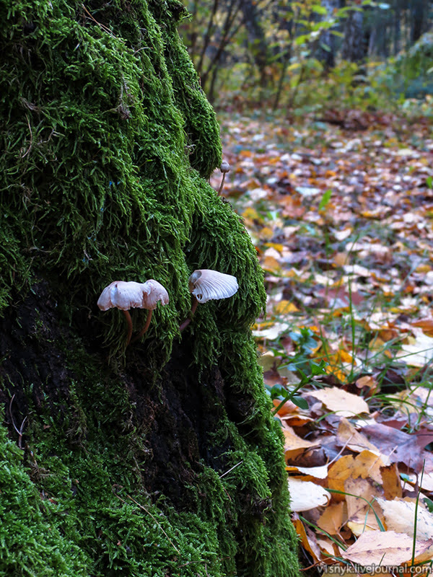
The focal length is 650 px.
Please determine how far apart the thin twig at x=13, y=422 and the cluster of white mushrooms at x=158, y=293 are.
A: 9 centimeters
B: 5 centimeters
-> A: 9 centimeters
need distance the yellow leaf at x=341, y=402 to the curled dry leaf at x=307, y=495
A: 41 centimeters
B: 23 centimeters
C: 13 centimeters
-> C: 13 centimeters
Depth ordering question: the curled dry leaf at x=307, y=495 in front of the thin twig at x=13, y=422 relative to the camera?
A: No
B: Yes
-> A: No
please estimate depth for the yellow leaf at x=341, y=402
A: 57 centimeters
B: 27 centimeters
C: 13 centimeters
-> A: 57 centimeters
